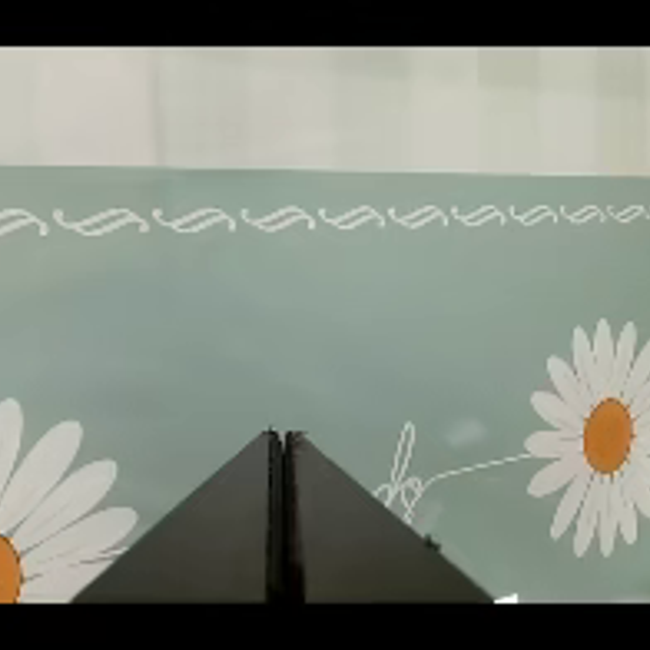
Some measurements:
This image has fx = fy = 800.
As seen in the photo, which lies farther from the camera: point (157, 130) or point (565, 174)?
=> Point (565, 174).
What margin of depth does point (406, 320) have over point (58, 452)?
=> 7.9 cm.
Checking: how far is point (157, 130) from point (58, 452)?
=> 11.6 cm.
What depth would a depth sensor at the camera report for point (645, 313)?
=> 42.9 cm.
Could you estimate how far point (48, 280) is from the camera?
=> 26.0 cm.
How far do you reckon point (565, 174) is from point (406, 320)?
=> 12.0 cm.
